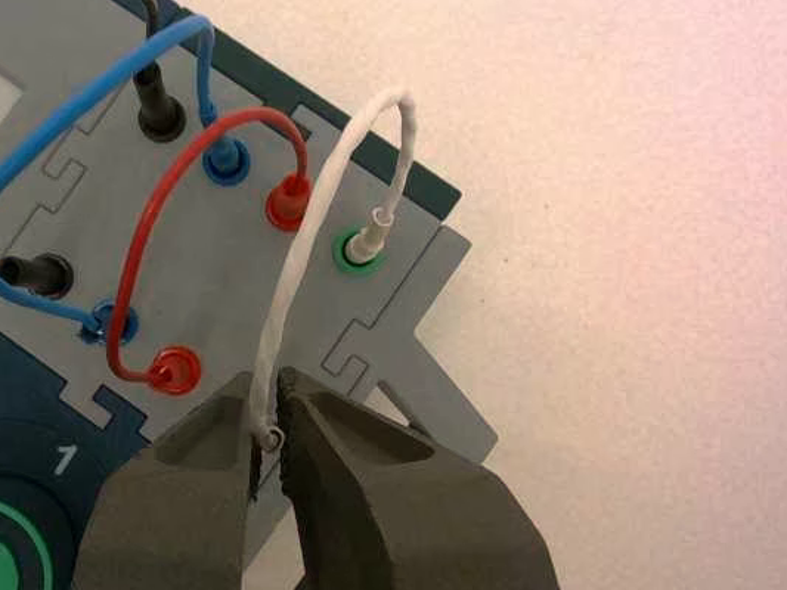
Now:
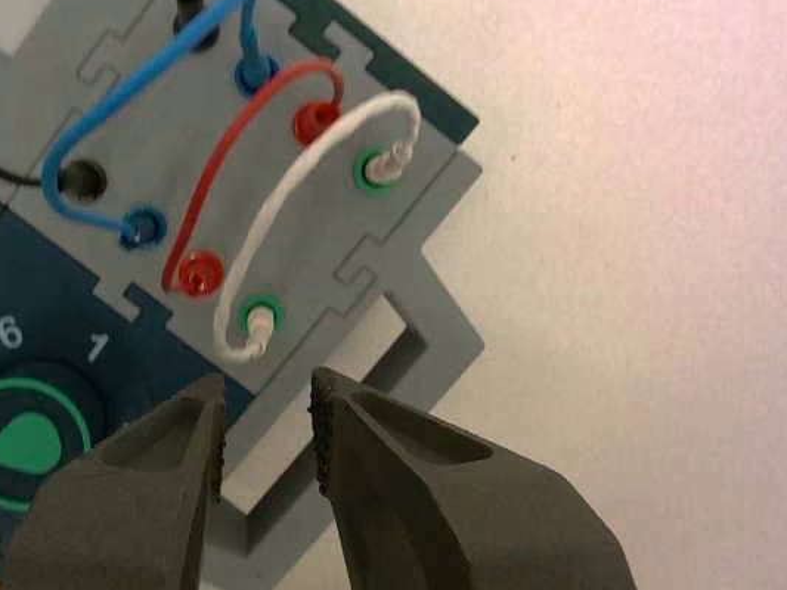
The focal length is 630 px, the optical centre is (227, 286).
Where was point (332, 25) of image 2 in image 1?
[300, 109]
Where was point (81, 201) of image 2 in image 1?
[46, 296]
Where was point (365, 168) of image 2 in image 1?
[346, 247]
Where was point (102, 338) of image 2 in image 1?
[70, 449]
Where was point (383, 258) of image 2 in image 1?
[373, 342]
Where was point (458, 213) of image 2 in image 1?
[455, 304]
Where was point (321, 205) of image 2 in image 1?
[302, 291]
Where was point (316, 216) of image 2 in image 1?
[298, 303]
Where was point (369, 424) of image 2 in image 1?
on the gripper
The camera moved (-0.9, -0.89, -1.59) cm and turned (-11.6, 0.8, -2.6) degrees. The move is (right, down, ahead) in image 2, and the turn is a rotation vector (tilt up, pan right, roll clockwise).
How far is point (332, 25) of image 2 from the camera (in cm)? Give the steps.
Same point in image 1: (300, 109)
Lens distortion: small
Without the rotation = (300, 109) rotated by (11.6, -0.8, 2.6) degrees = (308, -35)
Shift in y = -35 - 25 = -60 px
Pixels from centre = -35 - 286 = -321 px
Depth = (focal length · move down - pixels from centre · move ahead) / shift = (630 · (-0.89) - (-321) · (-1.59)) / (-60) = (-560.7 - 510.39) / (-60) = -1071.09 / (-60) = 17.9 cm
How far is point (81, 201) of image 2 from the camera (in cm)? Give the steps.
Same point in image 1: (46, 296)
Lens distortion: small
Without the rotation = (46, 296) rotated by (11.6, -0.8, 2.6) degrees = (36, 158)
Shift in x = 36 - 81 = -45 px
Pixels from centre = 36 - 227 = -191 px
Depth = (focal length · move right - pixels from centre · move ahead) / shift = (630 · (-0.9) - (-191) · (-1.59)) / (-45) = (-567 - 303.69) / (-45) = -870.69 / (-45) = 19.3 cm
